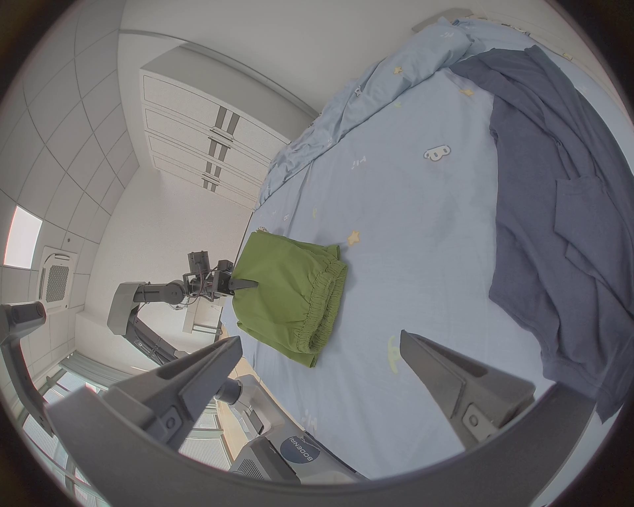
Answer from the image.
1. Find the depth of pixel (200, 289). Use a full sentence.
The depth of pixel (200, 289) is 38.0 centimeters.
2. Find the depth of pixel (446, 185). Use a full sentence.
The depth of pixel (446, 185) is 22.2 centimeters.
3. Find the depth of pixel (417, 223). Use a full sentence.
The depth of pixel (417, 223) is 24.9 centimeters.
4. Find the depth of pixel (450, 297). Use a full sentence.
The depth of pixel (450, 297) is 17.8 centimeters.
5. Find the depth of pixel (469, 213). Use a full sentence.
The depth of pixel (469, 213) is 18.5 centimeters.
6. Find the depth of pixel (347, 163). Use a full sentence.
The depth of pixel (347, 163) is 48.6 centimeters.
